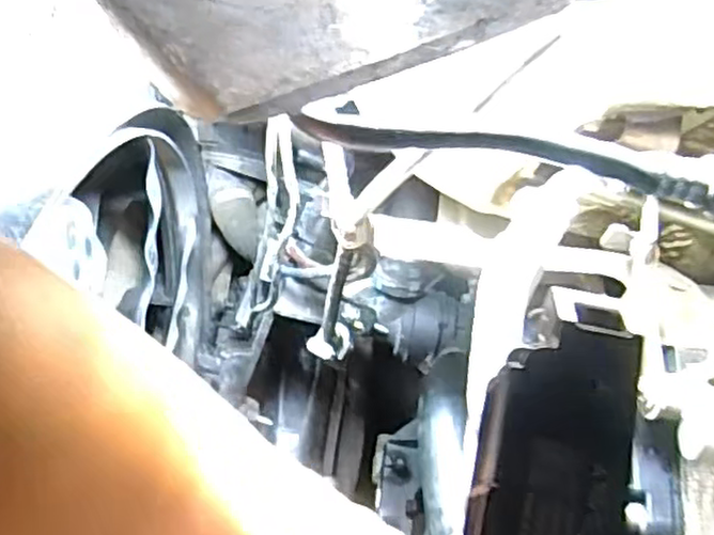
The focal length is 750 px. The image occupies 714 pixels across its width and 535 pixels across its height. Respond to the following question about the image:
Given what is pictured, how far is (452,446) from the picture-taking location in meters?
0.39

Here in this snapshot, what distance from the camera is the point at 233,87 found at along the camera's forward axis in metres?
0.20

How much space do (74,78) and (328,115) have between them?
0.23 m

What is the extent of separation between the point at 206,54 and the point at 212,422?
4.29 inches

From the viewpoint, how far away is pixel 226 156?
0.75 metres

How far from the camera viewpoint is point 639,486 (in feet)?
0.93

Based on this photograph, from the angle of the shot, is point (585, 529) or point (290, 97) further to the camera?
point (585, 529)

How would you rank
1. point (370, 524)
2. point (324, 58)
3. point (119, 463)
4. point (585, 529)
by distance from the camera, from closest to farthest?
point (119, 463) → point (324, 58) → point (585, 529) → point (370, 524)

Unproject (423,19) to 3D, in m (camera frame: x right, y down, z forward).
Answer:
(0.017, -0.062, 0.189)

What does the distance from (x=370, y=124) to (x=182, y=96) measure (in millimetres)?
54

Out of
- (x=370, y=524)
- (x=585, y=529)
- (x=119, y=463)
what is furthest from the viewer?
(x=370, y=524)

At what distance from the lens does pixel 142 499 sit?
16.9cm

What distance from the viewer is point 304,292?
0.52 m

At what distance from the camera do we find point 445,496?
0.38 metres

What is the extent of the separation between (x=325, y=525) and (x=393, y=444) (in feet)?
0.78

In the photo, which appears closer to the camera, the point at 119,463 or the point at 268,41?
the point at 119,463

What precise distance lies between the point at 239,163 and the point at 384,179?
1.432ft

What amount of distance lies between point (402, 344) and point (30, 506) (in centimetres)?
39.4

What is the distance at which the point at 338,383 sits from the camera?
2.470ft

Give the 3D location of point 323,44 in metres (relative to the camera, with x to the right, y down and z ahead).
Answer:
(-0.009, -0.057, 0.193)

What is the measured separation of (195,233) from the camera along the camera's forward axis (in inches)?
21.80

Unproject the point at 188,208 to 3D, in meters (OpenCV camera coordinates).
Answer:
(-0.119, -0.042, 0.527)
